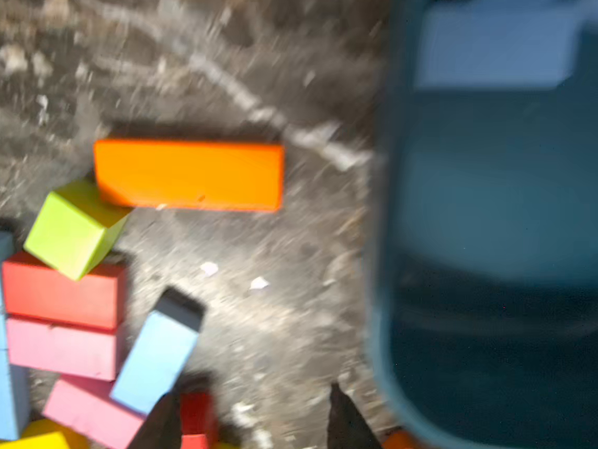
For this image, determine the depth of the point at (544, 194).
about 18.6 centimetres

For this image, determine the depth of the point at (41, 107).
about 15.6 centimetres

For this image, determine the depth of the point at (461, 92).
about 16.9 centimetres

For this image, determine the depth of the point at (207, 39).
about 15.5 centimetres

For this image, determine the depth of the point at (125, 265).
about 18.3 centimetres

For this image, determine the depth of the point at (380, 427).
about 22.7 centimetres

